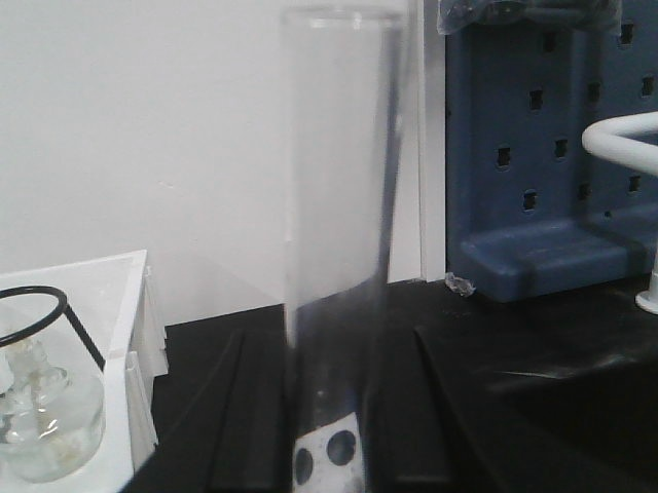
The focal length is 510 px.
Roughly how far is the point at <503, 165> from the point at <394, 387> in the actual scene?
The point at <503, 165> and the point at <394, 387> are 19.2 inches apart.

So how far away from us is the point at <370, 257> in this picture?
The distance from the camera to the point at <370, 257> comes out to 3.5 inches.

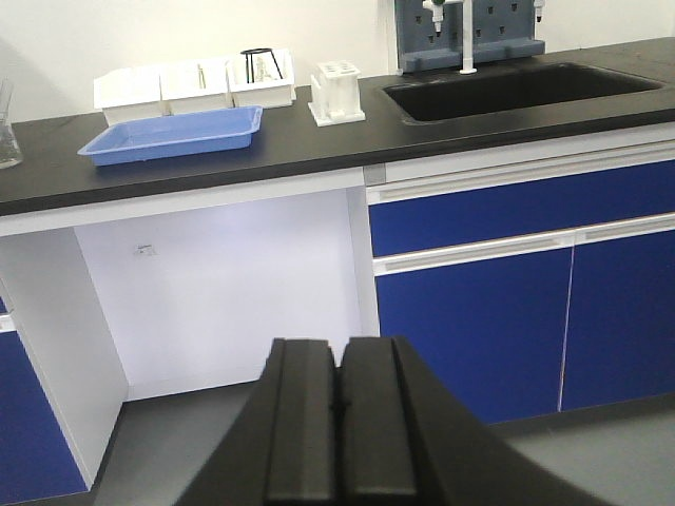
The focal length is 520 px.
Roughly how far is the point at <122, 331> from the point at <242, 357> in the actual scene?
The point at <122, 331> and the point at <242, 357> are 12.6 inches apart.

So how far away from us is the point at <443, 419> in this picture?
The distance from the camera to the point at <443, 419> comes out to 3.3 inches.

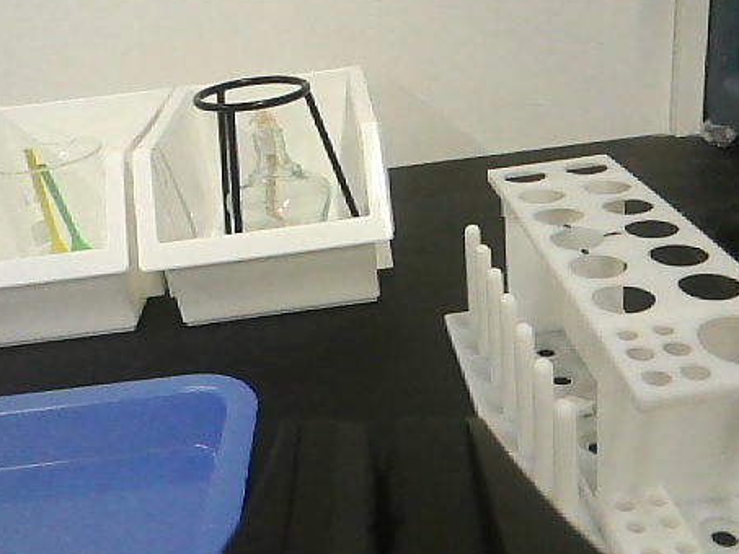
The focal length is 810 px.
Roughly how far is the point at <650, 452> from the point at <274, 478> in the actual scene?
The point at <650, 452> and the point at <274, 478> are 9.6 inches apart.

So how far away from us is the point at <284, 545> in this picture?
The distance from the camera to the point at <284, 545> comes out to 3.3 inches.

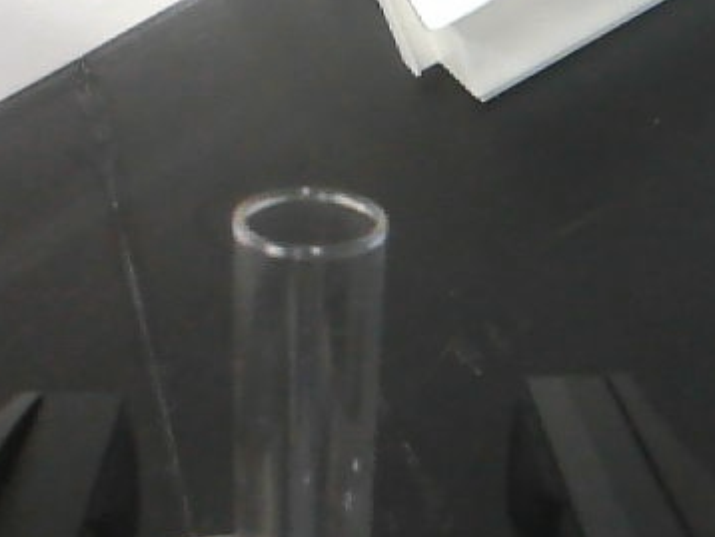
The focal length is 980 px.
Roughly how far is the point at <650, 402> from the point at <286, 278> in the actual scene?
The point at <650, 402> and the point at <286, 278> are 6.9 inches apart.

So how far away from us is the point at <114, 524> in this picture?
The distance from the camera to the point at <114, 524> comes out to 3.9 inches.

